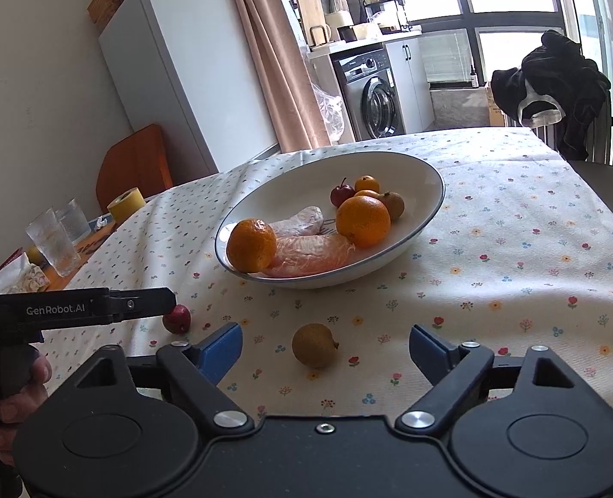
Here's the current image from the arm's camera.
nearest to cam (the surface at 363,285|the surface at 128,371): the surface at 128,371
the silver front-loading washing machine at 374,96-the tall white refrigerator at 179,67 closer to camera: the tall white refrigerator
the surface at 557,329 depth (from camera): 14 centimeters
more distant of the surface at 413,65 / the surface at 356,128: the surface at 413,65
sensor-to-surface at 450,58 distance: 216 centimeters
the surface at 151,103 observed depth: 105 centimeters
